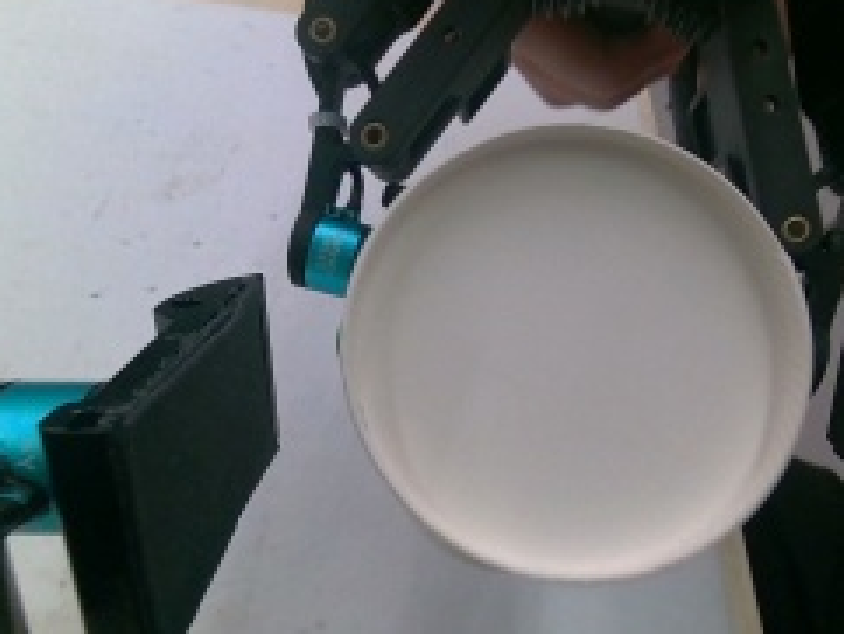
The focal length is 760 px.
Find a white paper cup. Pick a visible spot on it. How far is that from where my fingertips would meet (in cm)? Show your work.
Where the fingertips would meet: pixel (552, 361), depth ≈ 11.4 cm
White paper cup: pixel (576, 331), depth ≈ 9.0 cm
Forward = object depth - fingertip depth = 9.0 - 11.4 = -2.4 cm
Right of the fingertips ≈ 0.1 cm
Down from the fingertips ≈ -0.5 cm
Total distance = √(forward² + right² + down²) = √((-2.4)² + 0.1² + (-0.5)²) = 2.5 cm
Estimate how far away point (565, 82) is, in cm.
19.7
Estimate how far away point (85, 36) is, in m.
0.390
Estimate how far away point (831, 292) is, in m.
0.145
